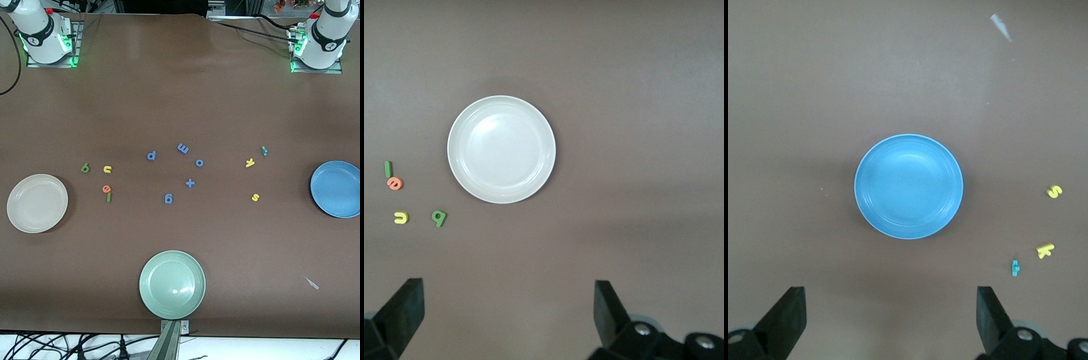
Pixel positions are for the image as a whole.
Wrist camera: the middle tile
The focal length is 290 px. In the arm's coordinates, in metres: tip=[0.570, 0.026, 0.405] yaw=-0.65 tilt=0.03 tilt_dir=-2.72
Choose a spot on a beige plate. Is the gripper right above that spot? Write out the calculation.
Beige plate: at (500, 148)
Where the gripper would land: (526, 182)
Offset right in the picture ≈ -0.048 m
Offset up in the picture ≈ 0.064 m
Picture right, in the arm's axes = (cos(yaw), sin(yaw)) = (cos(-0.65), sin(-0.65)) = (0.796, -0.605)
Picture up, in the arm's axes = (-sin(yaw), cos(yaw)) = (0.605, 0.796)
Move = offset right × picture right + offset up × picture up = -0.048 × (0.796, -0.605) + 0.064 × (0.605, 0.796) = (0.001, 0.080) m
Goal = tip + move = (0.570, 0.026) + (0.001, 0.080) = (0.571, 0.106) m
Length of the move = √(0.001² + 0.080²) = 0.080 m
Lined up (within 0.02 m)? 0.080 ≥ 0.02, so no
